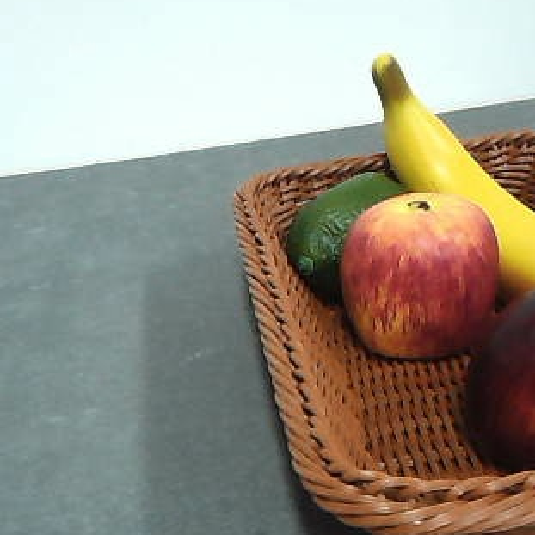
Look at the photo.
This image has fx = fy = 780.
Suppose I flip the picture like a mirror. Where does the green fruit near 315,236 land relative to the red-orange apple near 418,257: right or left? Right
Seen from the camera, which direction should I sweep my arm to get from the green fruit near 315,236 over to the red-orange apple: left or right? Right
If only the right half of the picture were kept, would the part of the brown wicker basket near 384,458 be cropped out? No
